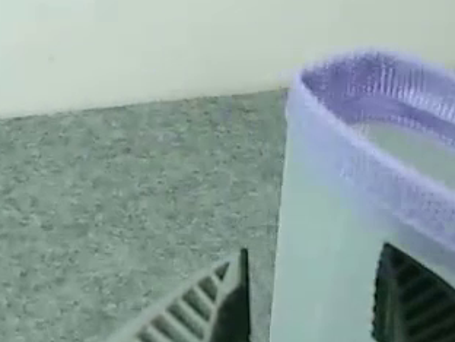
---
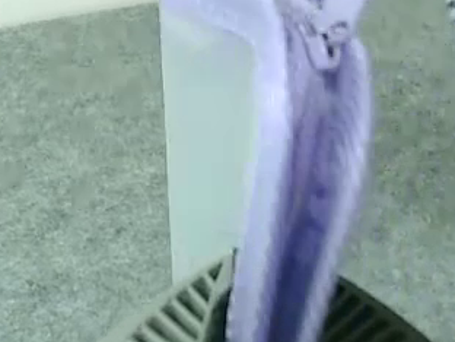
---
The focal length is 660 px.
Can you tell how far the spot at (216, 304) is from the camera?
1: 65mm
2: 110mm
2
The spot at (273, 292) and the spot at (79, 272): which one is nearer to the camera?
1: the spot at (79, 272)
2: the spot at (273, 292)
2
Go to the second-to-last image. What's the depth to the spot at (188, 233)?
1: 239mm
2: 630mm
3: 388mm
3
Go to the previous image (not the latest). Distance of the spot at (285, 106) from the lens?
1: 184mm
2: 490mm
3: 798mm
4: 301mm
2
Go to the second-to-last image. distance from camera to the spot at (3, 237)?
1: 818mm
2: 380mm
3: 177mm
2
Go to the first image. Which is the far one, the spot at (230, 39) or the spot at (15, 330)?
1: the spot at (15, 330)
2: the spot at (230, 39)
2
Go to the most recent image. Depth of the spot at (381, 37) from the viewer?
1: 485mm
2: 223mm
1
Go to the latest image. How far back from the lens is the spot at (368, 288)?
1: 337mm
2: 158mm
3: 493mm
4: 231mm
1
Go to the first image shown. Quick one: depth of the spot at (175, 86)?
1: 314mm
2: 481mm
2
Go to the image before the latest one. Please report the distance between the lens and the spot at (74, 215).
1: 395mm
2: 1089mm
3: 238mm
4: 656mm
1
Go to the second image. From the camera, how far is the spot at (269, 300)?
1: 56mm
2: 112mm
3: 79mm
2
